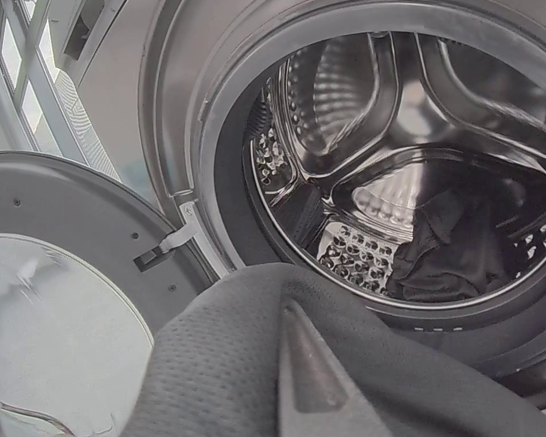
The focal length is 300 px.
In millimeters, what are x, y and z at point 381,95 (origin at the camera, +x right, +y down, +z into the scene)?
(161, -173, 397)

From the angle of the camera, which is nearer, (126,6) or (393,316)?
(126,6)

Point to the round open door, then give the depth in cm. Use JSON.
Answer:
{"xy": [28, 238], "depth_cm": 25.3}

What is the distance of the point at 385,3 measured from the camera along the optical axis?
0.108 m

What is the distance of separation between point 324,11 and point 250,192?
0.220m

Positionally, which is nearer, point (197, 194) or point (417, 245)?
point (197, 194)

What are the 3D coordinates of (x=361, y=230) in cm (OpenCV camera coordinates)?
(16.1, 2.5, 54.5)

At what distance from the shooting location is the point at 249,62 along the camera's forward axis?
0.542ft

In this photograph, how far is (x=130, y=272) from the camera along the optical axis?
0.288m

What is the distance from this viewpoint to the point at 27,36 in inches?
71.58

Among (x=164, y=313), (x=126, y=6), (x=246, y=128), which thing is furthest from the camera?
(x=164, y=313)

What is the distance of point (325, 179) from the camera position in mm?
553

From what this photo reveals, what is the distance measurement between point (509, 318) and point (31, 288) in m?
0.430

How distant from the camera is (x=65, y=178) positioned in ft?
0.828

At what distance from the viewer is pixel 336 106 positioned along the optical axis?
46.1 centimetres

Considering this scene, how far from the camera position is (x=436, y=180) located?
1.415 feet

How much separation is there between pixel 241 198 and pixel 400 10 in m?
0.230

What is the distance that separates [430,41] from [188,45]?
31.5 centimetres
